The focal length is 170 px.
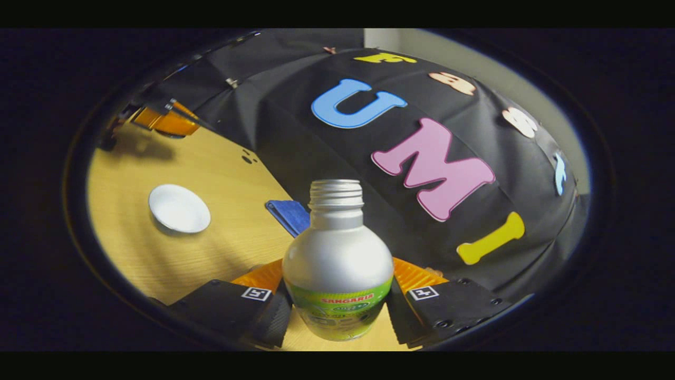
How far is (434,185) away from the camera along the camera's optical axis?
478mm

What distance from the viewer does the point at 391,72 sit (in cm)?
46.8

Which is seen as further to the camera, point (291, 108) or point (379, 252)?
point (291, 108)

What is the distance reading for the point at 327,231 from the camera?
0.071 meters

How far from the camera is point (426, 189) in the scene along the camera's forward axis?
1.594ft

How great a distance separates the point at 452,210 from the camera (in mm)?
453

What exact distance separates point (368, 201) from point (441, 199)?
0.811ft

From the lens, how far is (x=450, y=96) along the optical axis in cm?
44.9

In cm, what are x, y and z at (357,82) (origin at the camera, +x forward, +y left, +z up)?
(49.0, -6.6, 47.3)

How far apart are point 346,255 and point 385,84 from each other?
2.224 ft

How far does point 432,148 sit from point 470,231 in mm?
347

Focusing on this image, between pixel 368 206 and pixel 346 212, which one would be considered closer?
pixel 346 212

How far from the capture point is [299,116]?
552 millimetres

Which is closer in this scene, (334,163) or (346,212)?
(346,212)

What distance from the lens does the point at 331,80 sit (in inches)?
19.30

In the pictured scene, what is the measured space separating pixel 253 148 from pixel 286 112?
21.4 cm

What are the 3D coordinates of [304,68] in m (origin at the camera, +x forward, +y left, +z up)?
(0.454, 0.135, 0.540)
